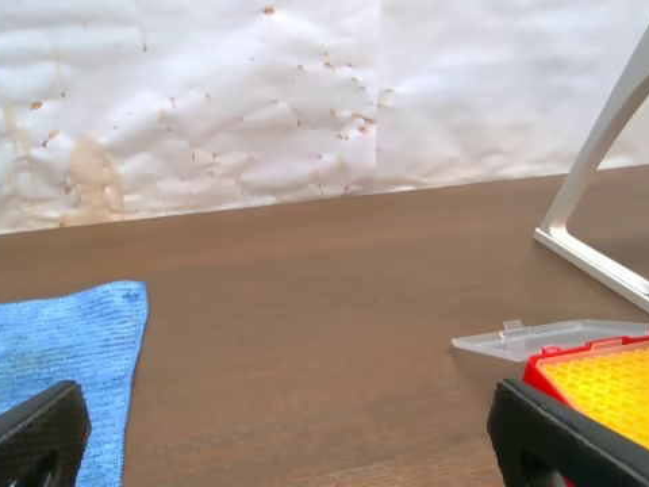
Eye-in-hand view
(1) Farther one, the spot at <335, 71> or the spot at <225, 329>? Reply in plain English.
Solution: Between the spot at <335, 71> and the spot at <225, 329>, the more distant from the lens is the spot at <335, 71>.
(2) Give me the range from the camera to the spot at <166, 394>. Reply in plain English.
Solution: Measured from the camera, the spot at <166, 394> is 31.4 cm away.
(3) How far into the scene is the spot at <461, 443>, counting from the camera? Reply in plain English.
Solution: The image puts the spot at <461, 443> at a depth of 29.0 cm.
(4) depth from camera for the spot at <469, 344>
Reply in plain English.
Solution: In camera coordinates, the spot at <469, 344> has a depth of 37.0 cm.
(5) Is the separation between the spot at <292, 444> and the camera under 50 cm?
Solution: Yes.
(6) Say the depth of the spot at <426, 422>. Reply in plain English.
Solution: Measured from the camera, the spot at <426, 422> is 30.3 cm away.
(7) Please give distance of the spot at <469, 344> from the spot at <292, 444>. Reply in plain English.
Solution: The distance separating the spot at <469, 344> and the spot at <292, 444> is roughly 17.0 cm.
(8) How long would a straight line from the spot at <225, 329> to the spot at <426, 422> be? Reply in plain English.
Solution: The 3D distance between the spot at <225, 329> and the spot at <426, 422> comes to 18.1 cm.
